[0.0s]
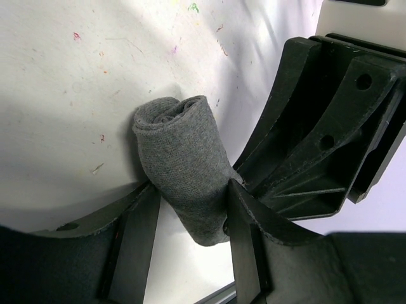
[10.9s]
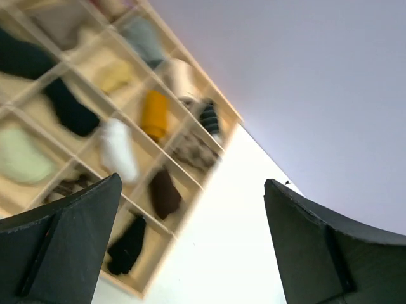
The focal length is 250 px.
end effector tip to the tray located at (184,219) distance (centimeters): 36.0
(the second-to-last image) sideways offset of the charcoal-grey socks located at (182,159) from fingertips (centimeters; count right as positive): -0.3
